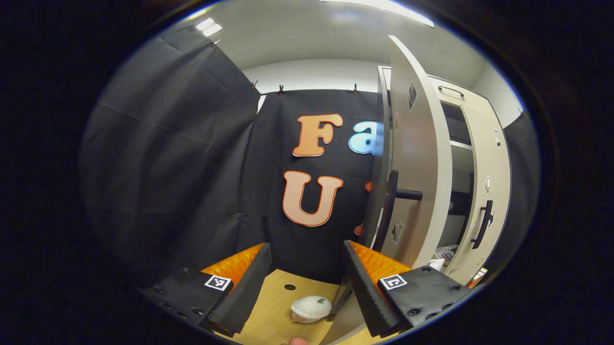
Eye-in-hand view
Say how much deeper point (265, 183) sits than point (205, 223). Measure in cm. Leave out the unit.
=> 29.1
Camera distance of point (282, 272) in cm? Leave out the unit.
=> 80.3
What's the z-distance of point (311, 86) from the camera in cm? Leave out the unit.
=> 107.0
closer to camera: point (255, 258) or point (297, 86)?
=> point (255, 258)
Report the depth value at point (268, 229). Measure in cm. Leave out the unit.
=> 90.3
